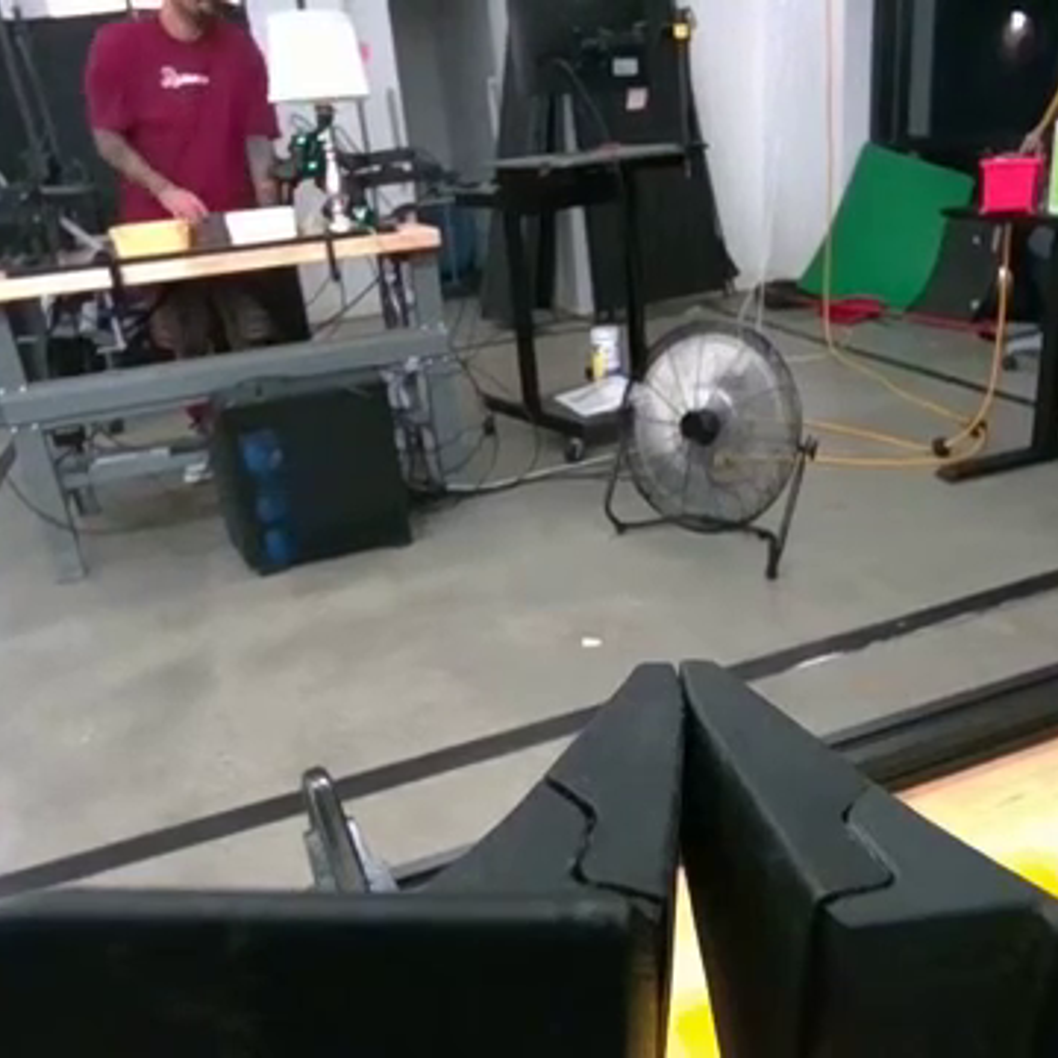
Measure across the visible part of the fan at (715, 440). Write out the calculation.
Actual size ≈ 51.4 cm
Endpoints: (689, 528), (749, 328)
Apparent size = √((749 − 689)² + (528 − 328)²) = 209 px
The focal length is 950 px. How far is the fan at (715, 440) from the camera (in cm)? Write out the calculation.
Depth = focal length × actual size / apparent size = 950 × 51.4 / 209 = 233.6 cm
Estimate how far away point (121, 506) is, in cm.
310.9
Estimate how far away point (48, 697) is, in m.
2.068
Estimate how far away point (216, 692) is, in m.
2.035
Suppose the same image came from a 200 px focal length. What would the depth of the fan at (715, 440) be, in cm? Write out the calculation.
Depth = focal length × actual size / apparent size = 200 × 51.4 / 209 = 49.2 cm
